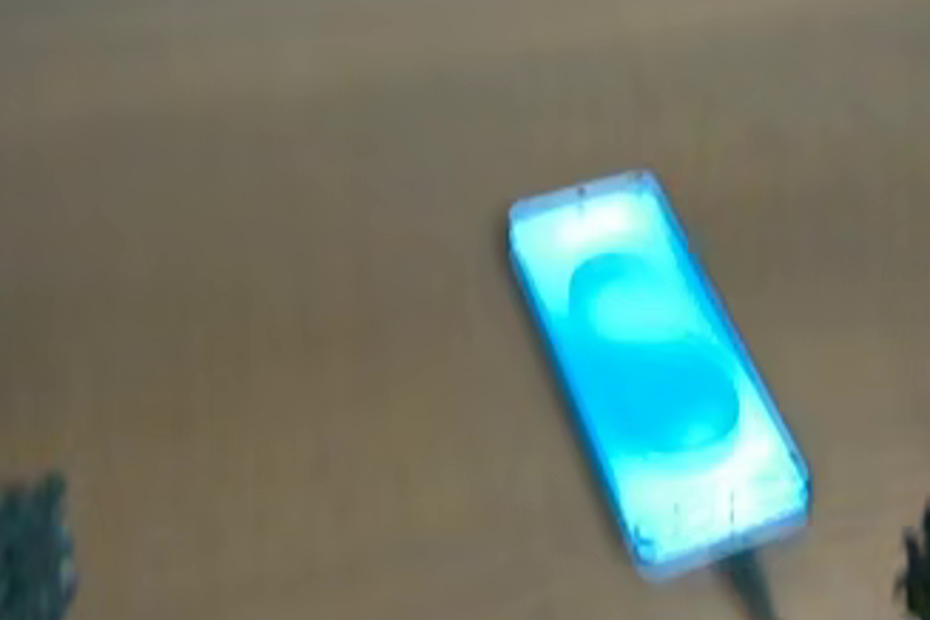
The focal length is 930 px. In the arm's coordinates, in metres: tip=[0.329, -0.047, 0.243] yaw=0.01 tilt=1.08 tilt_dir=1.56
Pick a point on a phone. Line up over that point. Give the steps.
Phone: pixel (686, 436)
Where the gripper would land: below the image
Error right in the image ≈ 0.081 m
Error up in the image ≈ 0.115 m
Image right, in the arm's axes = (cos(yaw), sin(yaw)) = (cos(0.01), sin(0.01)) = (1.000, 0.010)
Image up, in the arm's axes = (-sin(yaw), cos(yaw)) = (-0.010, 1.000)
Move = error right × image right + error up × image up = 0.081 × (1.000, 0.010) + 0.115 × (-0.010, 1.000) = (0.080, 0.116) m
New position = tip + move = (0.329, -0.047) + (0.080, 0.116) = (0.409, 0.069) m
Length of the move = √(0.080² + 0.116²) = 0.141 m
Lined up already (within 0.02 m)? 0.141 ≥ 0.02, so no
